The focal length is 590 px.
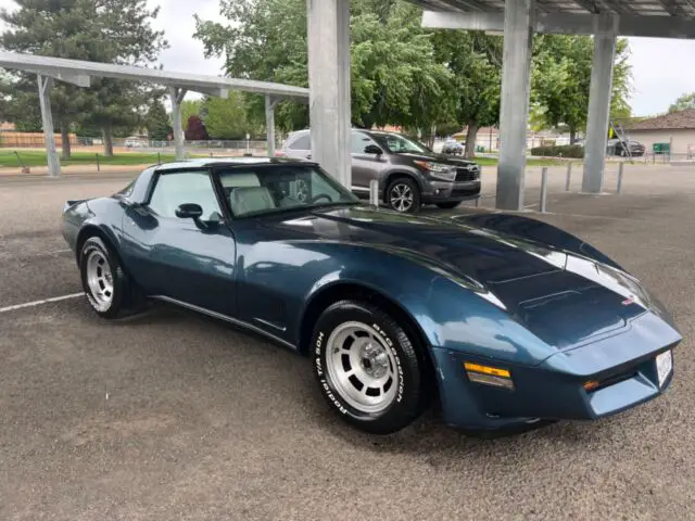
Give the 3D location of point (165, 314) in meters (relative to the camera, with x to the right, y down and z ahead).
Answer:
(-1.56, 0.46, 5.05)

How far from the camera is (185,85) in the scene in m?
22.1

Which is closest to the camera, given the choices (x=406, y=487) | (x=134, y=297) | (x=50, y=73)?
(x=406, y=487)

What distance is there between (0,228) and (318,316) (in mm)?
8618

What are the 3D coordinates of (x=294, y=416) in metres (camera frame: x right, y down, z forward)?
(-0.29, 0.85, 3.20)

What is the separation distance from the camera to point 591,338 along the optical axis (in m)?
2.57

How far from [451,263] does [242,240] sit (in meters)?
1.32

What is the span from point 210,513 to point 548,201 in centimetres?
1385

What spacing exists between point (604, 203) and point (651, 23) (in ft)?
22.0

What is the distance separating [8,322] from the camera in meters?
4.80

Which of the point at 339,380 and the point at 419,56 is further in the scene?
the point at 419,56

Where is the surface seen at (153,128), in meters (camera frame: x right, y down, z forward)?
(-16.93, -11.52, 51.38)

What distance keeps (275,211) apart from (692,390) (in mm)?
2799

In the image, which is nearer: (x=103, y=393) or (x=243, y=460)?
(x=243, y=460)

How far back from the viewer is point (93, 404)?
11.0 ft

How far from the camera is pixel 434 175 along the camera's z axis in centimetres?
1091

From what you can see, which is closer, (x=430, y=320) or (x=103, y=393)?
(x=430, y=320)

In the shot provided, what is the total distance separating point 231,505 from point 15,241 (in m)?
7.60

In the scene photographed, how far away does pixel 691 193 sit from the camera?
16984 mm

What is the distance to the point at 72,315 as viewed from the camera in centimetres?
500

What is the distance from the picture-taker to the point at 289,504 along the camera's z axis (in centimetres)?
243

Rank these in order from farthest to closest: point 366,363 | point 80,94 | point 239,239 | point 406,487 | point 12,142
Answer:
point 12,142
point 80,94
point 239,239
point 366,363
point 406,487

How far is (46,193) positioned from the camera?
1588 cm
